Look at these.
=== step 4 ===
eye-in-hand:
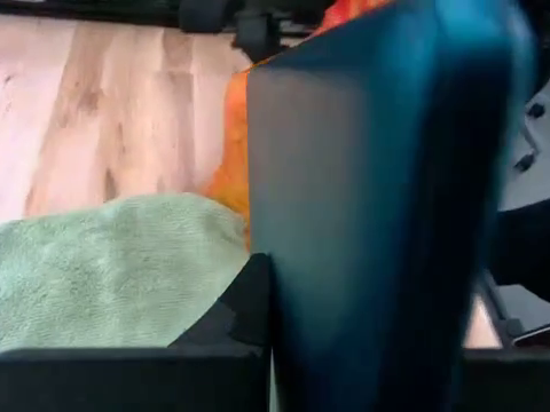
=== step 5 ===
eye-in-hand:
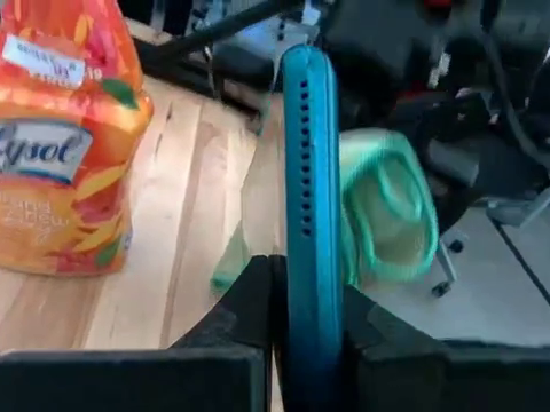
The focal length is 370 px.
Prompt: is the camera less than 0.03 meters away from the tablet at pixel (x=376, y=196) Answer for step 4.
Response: no

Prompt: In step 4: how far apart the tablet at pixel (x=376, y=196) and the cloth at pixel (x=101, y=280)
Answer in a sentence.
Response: Measured in 3D, the distance from the tablet at pixel (x=376, y=196) to the cloth at pixel (x=101, y=280) is 0.242 meters.

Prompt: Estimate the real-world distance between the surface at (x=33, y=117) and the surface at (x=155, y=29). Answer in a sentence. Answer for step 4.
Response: Taking depth into account, the surface at (x=33, y=117) and the surface at (x=155, y=29) are 0.200 meters apart.

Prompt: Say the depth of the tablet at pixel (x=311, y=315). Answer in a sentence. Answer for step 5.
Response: The estimated depth of the tablet at pixel (x=311, y=315) from the camera is 0.064 meters.

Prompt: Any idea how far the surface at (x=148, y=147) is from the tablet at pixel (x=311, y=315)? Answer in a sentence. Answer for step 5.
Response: Measured in 3D, the distance from the surface at (x=148, y=147) to the tablet at pixel (x=311, y=315) is 0.409 meters.

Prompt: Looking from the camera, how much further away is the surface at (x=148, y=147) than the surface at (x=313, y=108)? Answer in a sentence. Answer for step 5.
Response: Relative to the camera, the surface at (x=148, y=147) is deeper than the surface at (x=313, y=108) by 0.363 meters.

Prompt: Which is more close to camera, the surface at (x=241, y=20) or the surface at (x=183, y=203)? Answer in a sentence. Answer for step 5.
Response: Of the surface at (x=241, y=20) and the surface at (x=183, y=203), the shallower in depth is the surface at (x=183, y=203).

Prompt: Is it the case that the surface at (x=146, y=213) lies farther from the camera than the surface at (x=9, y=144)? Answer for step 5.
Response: yes

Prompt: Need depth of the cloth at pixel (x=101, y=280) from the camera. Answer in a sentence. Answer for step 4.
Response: From the lens, the cloth at pixel (x=101, y=280) is about 0.244 meters away.

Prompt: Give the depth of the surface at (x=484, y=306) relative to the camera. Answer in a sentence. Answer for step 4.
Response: The surface at (x=484, y=306) has a depth from the camera of 0.315 meters.

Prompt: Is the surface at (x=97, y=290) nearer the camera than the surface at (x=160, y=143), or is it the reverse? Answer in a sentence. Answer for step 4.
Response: Between the surface at (x=97, y=290) and the surface at (x=160, y=143), the one closer to the camera is the surface at (x=97, y=290).

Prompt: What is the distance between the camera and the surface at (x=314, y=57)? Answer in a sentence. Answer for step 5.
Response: The camera sees the surface at (x=314, y=57) at a depth of 0.070 meters.

